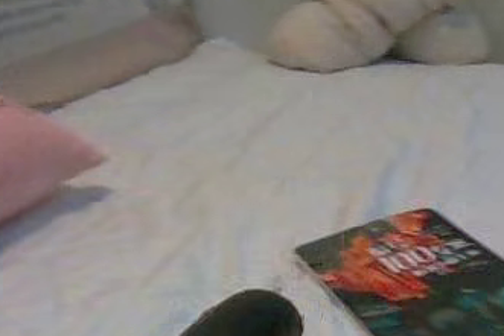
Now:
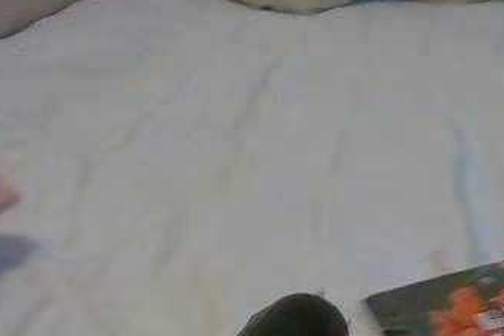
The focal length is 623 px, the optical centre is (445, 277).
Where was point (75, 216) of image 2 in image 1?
[135, 180]
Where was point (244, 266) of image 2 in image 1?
[229, 206]
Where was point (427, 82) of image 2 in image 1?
[398, 115]
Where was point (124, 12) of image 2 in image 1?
[194, 72]
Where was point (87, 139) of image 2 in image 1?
[152, 144]
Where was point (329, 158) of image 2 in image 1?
[306, 157]
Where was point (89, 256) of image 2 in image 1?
[139, 198]
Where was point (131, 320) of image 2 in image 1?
[156, 224]
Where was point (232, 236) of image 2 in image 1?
[227, 192]
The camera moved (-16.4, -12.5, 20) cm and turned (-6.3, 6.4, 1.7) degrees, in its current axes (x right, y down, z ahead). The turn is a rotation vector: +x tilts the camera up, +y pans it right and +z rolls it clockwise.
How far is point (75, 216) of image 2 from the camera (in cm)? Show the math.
In image 1: (135, 180)
Lens distortion: small
With the camera's turn undone = (135, 180) rotated by (6.3, -6.4, -1.7) degrees = (30, 111)
Shift in y = 111 - 216 = -105 px
Pixels from centre = 111 - 277 = -166 px
Depth = (focal length * move down - pixels from centre * move ahead) / shift = (623 * (-12.5) - (-166) * 20) / (-105) = (-7787.5 - (-3320)) / (-105) = -4467.5 / (-105) = 42.5 cm
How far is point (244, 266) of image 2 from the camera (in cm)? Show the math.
In image 1: (229, 206)
Lens distortion: small
With the camera's turn undone = (229, 206) rotated by (6.3, -6.4, -1.7) degrees = (139, 138)
Shift in y = 138 - 266 = -128 px
Pixels from centre = 138 - 277 = -139 px
Depth = (focal length * move down - pixels from centre * move ahead) / shift = (623 * (-12.5) - (-139) * 20) / (-128) = (-7787.5 - (-2780)) / (-128) = -5007.5 / (-128) = 39.1 cm
